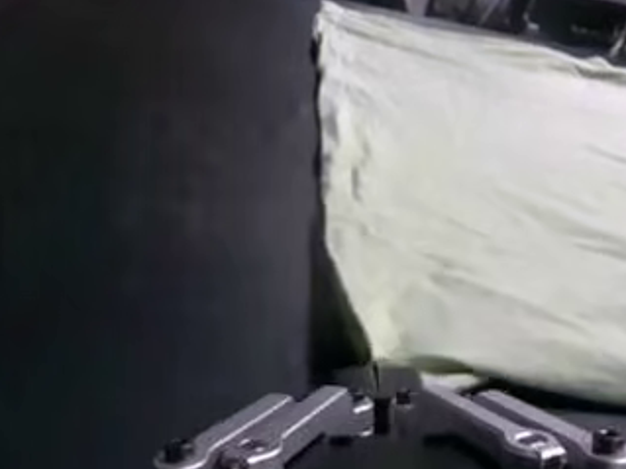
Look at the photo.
The spot at pixel <570, 244> is how far from the camera, in cm? Return JSON.

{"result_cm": 33.3}

In this picture, how far from the camera is the spot at pixel <487, 207>, in cm? Return JSON.

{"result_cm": 35.2}

Which of the two, the spot at pixel <424, 2> or the spot at pixel <595, 385>, is further from the camera? Return JSON.

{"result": "spot at pixel <424, 2>"}

What's the camera depth reading for the spot at pixel <521, 0>, in cm? Return JSON.

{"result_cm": 219.2}

What's the distance to the spot at pixel <189, 242> from the camera position, in cm? Return JSON.

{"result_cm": 28.5}

